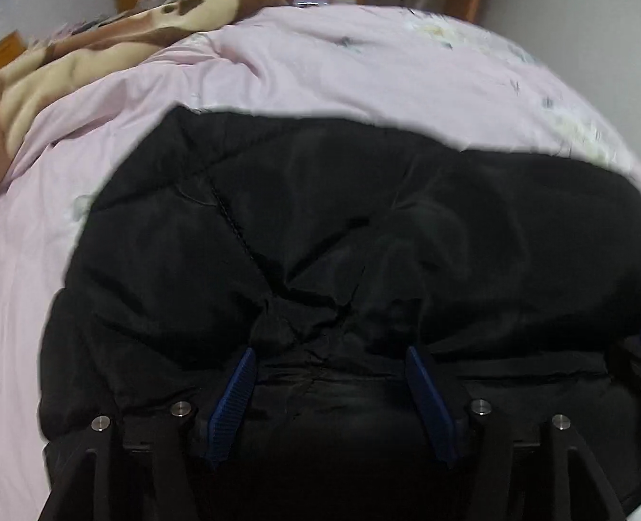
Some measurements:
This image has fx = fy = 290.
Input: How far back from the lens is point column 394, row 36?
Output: About 19.9 in
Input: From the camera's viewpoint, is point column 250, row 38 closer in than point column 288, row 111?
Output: No
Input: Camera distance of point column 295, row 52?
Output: About 15.1 in
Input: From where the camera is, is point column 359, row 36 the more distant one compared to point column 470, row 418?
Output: Yes
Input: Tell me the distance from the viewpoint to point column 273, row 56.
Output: About 15.0 in
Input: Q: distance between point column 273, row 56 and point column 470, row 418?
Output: About 19.8 in
